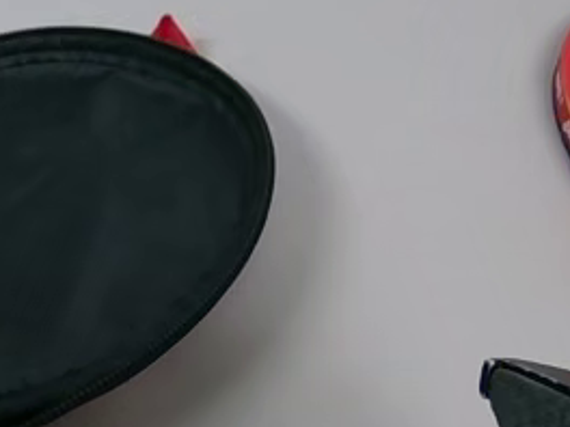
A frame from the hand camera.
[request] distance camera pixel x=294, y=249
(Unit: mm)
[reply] Maybe 259 mm.
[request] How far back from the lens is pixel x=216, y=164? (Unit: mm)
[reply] Pixel x=216, y=164 sits about 268 mm away.
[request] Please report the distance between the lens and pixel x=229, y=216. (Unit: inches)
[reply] Its depth is about 9.9 in.
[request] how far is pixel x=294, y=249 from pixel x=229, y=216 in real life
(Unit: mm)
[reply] ~23 mm
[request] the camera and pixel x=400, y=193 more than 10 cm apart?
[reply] Yes.
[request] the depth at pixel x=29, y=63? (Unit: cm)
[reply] Approximately 30.3 cm.
